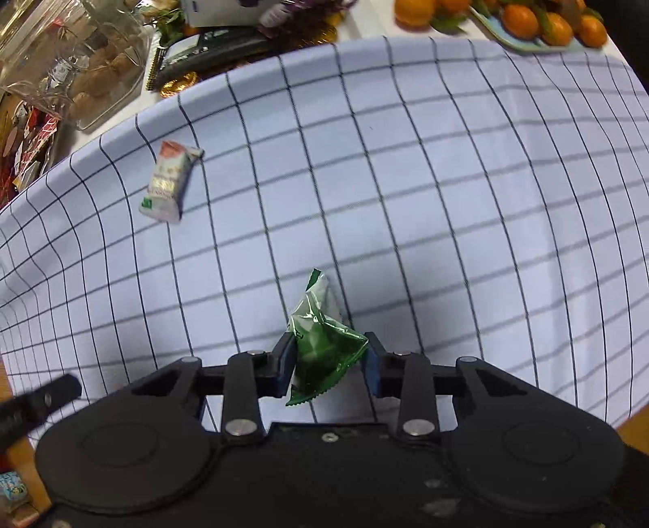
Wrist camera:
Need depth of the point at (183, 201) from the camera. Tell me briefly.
Its depth is about 21.1 cm.
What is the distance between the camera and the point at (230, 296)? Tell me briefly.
I'd say 20.2 cm.
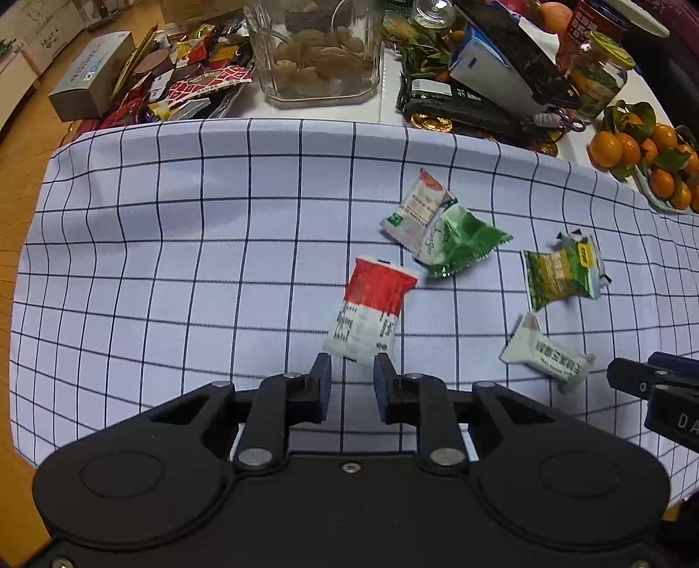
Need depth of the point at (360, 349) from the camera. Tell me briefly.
Its depth is about 21.5 cm.
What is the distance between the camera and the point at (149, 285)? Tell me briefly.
I'd say 23.2 cm.
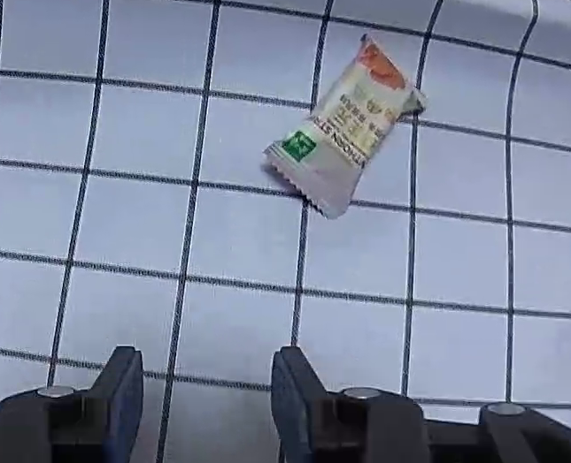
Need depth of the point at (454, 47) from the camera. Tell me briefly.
Its depth is about 24.2 cm.
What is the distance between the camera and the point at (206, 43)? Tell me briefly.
I'd say 23.3 cm.
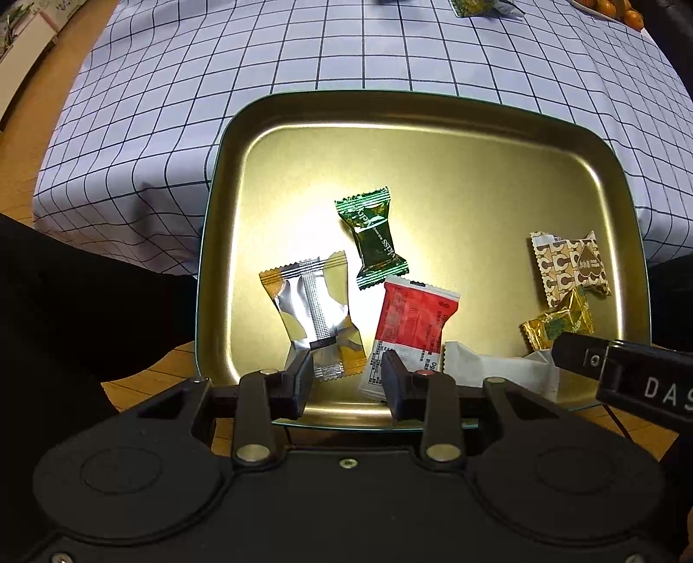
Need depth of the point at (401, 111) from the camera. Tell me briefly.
Its depth is about 20.0 cm.
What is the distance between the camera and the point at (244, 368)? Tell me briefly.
I'd say 18.9 cm.
